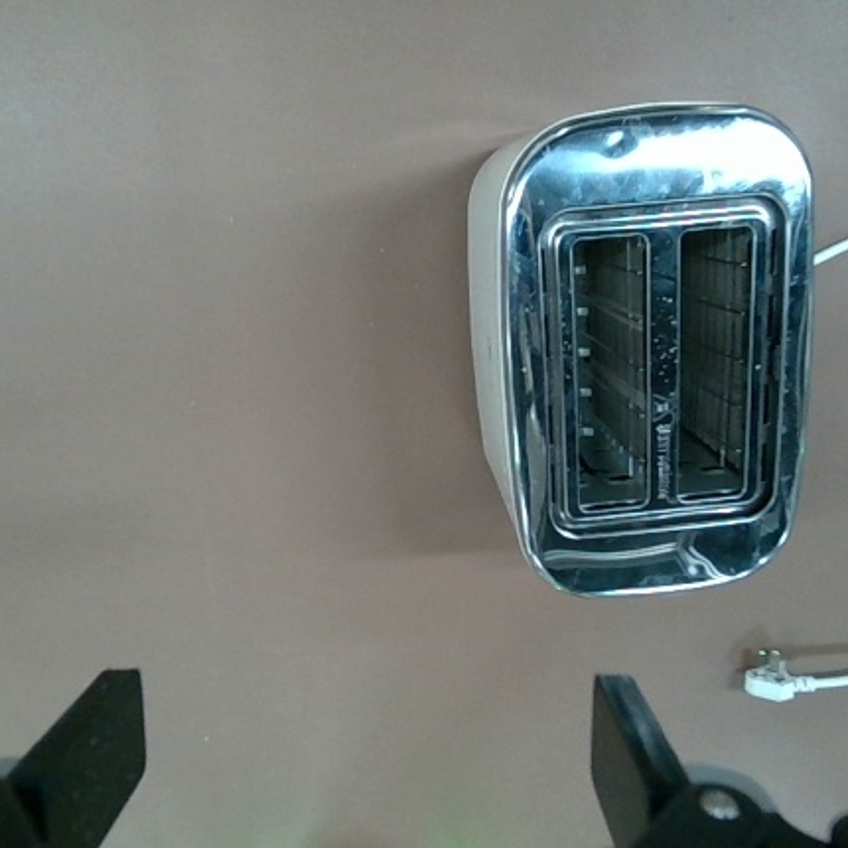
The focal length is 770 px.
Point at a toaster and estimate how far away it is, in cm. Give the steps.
Pixel: (657, 399)
Edge pixels: (635, 107), (649, 590)
Apparent size = sqrt((649 - 635)**2 + (590 - 107)**2) = 483 px
True size ~ 24.7 cm
Depth = focal length * true size / apparent size = 770 * 24.7 / 483 = 39.4 cm
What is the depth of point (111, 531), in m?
0.571
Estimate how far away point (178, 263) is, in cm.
52.0
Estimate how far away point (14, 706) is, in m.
0.608
